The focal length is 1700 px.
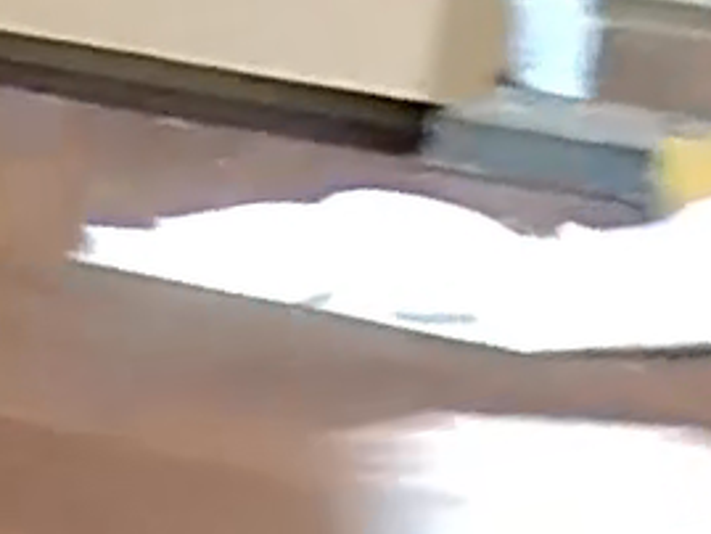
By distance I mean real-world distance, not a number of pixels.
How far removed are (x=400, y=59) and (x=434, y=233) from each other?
154 mm

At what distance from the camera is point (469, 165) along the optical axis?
99.7cm

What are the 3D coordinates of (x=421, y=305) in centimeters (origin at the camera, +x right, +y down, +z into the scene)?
(3.2, 1.9, 82.9)

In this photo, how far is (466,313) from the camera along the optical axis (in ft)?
2.725

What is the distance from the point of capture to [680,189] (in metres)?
0.938

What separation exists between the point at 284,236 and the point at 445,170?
18.1 centimetres

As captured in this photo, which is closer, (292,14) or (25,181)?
(25,181)

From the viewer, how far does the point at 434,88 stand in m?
0.985

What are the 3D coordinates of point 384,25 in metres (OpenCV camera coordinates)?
(0.016, -0.137, 0.991)

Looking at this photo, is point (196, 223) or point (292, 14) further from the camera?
point (292, 14)

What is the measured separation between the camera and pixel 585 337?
836 mm

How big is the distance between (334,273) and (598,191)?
8.87 inches

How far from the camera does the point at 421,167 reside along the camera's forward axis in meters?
0.995

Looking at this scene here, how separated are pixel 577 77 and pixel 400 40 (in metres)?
0.199

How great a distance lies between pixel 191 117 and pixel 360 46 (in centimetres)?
10.8

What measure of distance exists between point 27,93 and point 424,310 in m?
0.311

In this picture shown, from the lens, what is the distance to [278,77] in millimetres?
1002

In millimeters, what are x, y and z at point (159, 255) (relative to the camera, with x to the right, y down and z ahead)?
(-93, -6, 808)

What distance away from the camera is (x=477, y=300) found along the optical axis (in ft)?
2.748

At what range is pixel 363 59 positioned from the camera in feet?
3.248
